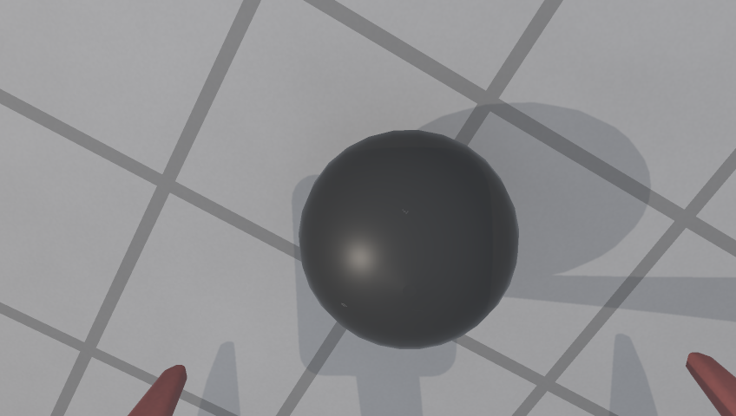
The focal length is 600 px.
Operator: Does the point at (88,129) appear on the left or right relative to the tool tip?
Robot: Going by the photo, left.
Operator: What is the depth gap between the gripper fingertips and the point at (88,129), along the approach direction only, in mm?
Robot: Approx. 39 millimetres.
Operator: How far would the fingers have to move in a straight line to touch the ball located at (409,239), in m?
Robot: 0.028 metres in a straight line.
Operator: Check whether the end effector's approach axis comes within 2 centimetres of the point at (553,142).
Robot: No
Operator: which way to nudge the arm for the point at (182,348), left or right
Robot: My answer: left.
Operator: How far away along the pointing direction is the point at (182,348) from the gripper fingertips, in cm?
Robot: 3.4 centimetres forward.
